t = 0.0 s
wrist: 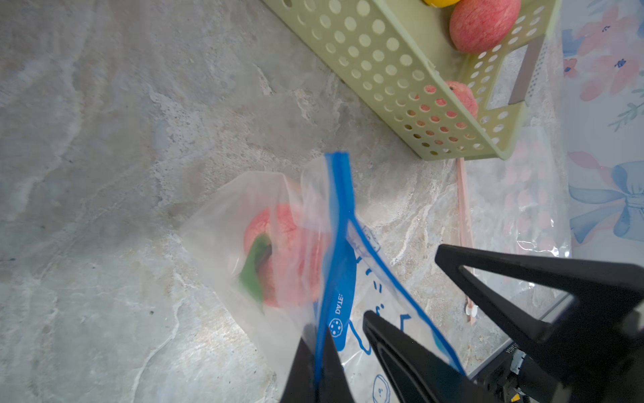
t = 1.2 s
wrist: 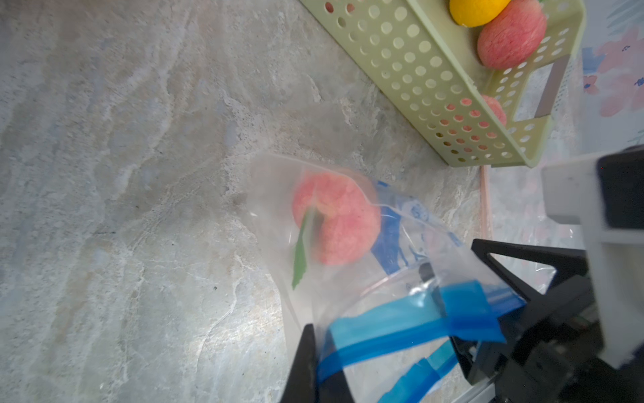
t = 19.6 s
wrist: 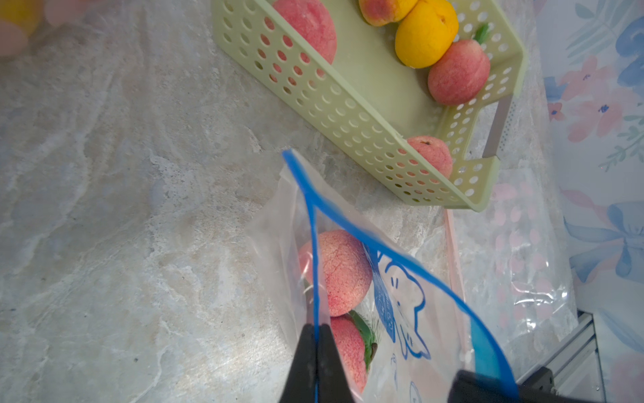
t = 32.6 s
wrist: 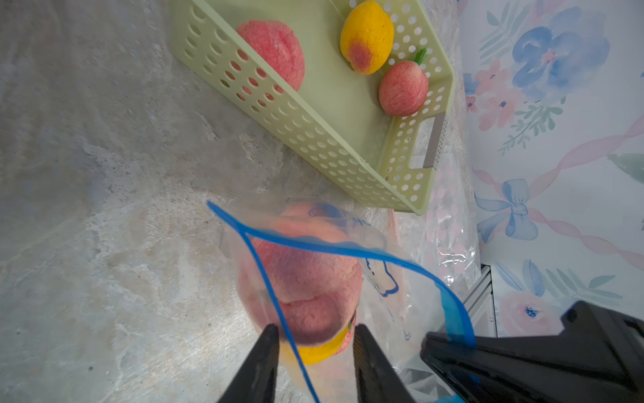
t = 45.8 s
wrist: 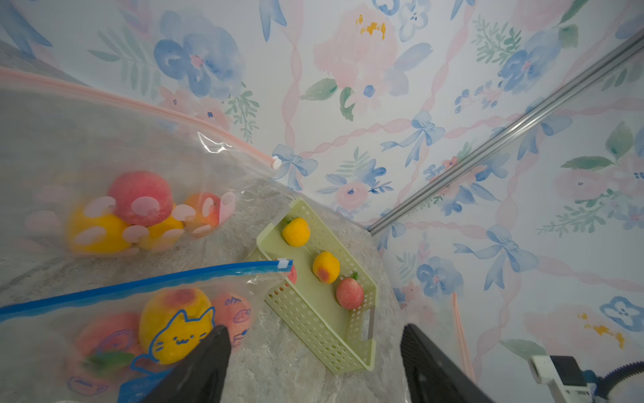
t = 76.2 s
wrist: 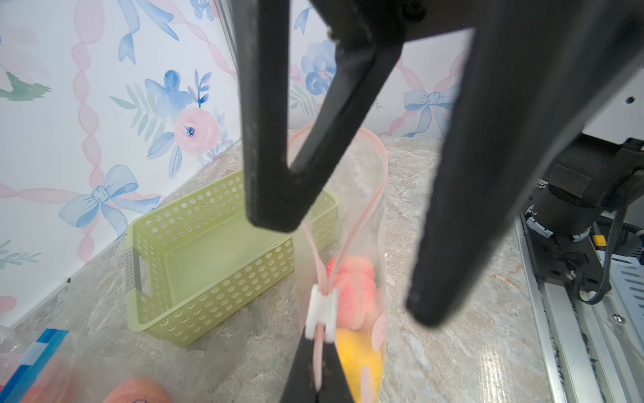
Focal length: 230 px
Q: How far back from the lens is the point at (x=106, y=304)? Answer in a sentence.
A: The depth is 36.5 centimetres.
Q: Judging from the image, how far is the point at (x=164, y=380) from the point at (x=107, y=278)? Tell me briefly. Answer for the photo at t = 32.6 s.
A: Approximately 8.9 centimetres.
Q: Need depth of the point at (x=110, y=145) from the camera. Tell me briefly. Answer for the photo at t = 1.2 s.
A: 15.3 centimetres, roughly.
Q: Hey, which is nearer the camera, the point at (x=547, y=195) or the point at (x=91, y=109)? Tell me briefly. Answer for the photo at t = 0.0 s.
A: the point at (x=91, y=109)
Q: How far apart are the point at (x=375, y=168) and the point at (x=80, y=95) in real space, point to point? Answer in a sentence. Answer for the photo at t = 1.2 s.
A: The distance is about 23.9 centimetres.
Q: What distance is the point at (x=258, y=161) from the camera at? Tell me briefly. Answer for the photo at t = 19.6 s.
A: Close to 21.1 centimetres.
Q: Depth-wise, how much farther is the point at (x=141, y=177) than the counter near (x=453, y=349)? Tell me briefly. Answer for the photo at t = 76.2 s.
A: Roughly 26.6 centimetres farther from the camera.
